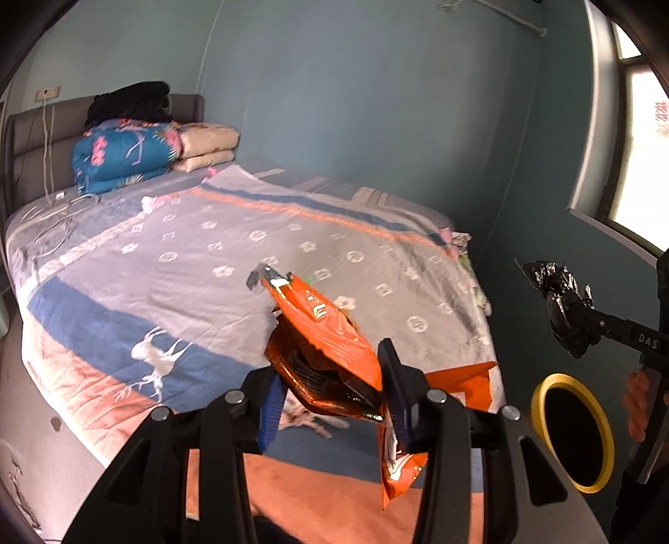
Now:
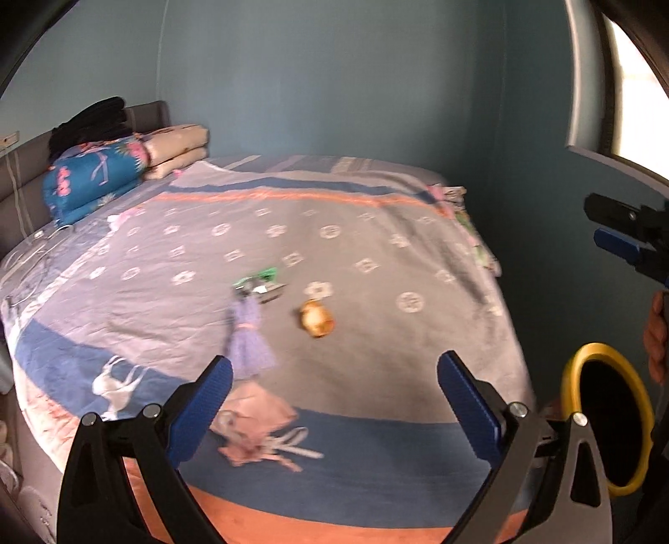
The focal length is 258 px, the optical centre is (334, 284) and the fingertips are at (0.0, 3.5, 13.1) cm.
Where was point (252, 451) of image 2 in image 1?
[295, 417]
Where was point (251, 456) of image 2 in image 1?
[294, 421]
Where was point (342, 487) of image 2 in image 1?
[363, 452]
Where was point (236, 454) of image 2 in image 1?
[282, 419]
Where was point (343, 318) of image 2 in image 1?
[364, 327]
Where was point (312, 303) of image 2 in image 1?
[339, 312]
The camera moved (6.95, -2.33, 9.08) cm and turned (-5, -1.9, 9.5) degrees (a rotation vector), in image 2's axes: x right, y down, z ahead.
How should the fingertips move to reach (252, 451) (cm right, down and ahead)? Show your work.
In image 1: (295, 417)
Lens distortion: too large to triangulate
Estimated depth ≈ 20.6 cm
Right of the camera ≈ -8.1 cm
Down from the camera ≈ 16.5 cm
Offset = (right, down, depth) - fingertips = (-8.1, 16.5, 20.6) - (0.0, 3.5, 13.1) = (-8.1, 13.0, 7.5) cm
Between the fingers? no
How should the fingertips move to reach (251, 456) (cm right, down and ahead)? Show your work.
In image 1: (294, 421)
Lens distortion: too large to triangulate
Estimated depth ≈ 20.3 cm
Right of the camera ≈ -8.2 cm
Down from the camera ≈ 16.9 cm
Offset = (right, down, depth) - fingertips = (-8.2, 16.9, 20.3) - (0.0, 3.5, 13.1) = (-8.2, 13.4, 7.2) cm
Between the fingers? no
